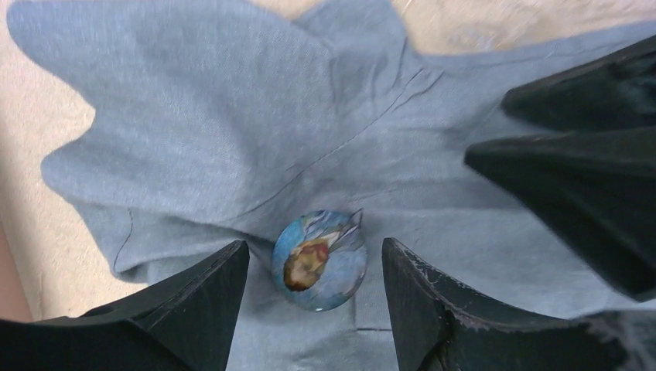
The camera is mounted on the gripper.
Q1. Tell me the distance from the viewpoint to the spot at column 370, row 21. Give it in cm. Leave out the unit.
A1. 14.8

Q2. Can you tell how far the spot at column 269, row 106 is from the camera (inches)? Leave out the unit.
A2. 5.5

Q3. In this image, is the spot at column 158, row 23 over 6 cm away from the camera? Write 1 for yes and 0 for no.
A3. 1

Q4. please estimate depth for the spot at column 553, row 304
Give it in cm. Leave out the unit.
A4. 17.4

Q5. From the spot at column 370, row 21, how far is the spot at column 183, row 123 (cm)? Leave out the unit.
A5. 9.3

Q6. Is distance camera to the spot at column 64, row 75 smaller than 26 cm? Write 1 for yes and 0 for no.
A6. 1

